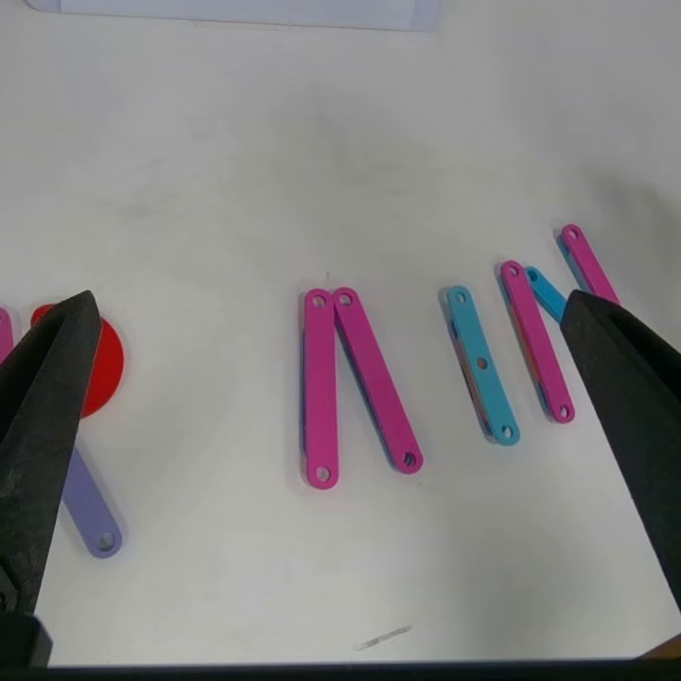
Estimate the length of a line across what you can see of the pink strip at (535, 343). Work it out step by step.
Actual size ≈ 12.9 cm
Opposite edges: (506, 261), (564, 422)
Apparent size = √((564 − 506)² + (422 − 261)²) = 171 px
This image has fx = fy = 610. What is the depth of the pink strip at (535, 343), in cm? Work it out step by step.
Distance = focal length × actual size / apparent size = 610 × 12.9 / 171 = 46.0 cm
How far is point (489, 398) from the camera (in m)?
0.420
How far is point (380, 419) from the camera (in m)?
0.388
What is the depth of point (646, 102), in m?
0.626
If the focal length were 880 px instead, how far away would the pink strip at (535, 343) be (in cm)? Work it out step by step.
Distance = focal length × actual size / apparent size = 880 × 12.9 / 171 = 66.4 cm
